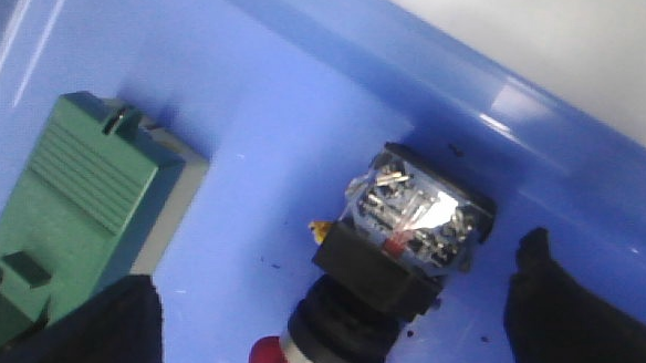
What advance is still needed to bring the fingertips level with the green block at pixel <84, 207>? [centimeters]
I'd say 4.5 centimeters.
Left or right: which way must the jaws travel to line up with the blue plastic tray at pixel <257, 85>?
Left, I think.
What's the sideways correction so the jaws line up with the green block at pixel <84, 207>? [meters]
0.069 meters left, approximately.
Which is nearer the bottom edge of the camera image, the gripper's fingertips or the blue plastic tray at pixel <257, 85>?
The gripper's fingertips are closer to the bottom edge than the blue plastic tray at pixel <257, 85>.
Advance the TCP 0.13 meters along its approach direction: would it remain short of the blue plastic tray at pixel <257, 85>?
no
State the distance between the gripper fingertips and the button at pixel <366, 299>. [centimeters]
2.0 centimeters in a straight line.
